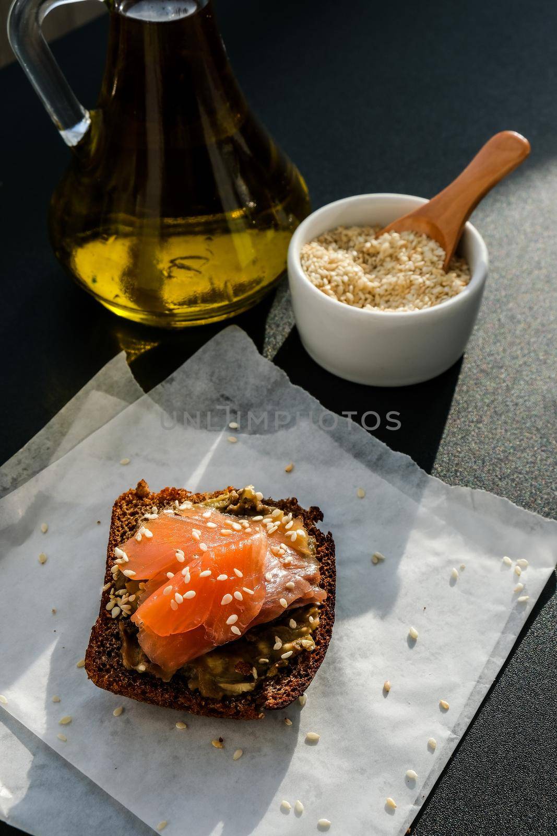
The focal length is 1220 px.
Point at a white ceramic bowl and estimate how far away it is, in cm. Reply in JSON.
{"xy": [381, 329], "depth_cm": 52.0}
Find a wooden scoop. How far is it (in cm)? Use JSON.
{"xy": [465, 192], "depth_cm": 54.4}
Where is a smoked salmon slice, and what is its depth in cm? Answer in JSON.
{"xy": [213, 579], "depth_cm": 44.6}
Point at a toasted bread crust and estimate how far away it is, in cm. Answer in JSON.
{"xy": [178, 686], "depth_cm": 45.2}
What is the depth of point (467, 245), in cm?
55.1
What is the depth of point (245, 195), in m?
0.525
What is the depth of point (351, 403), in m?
0.551
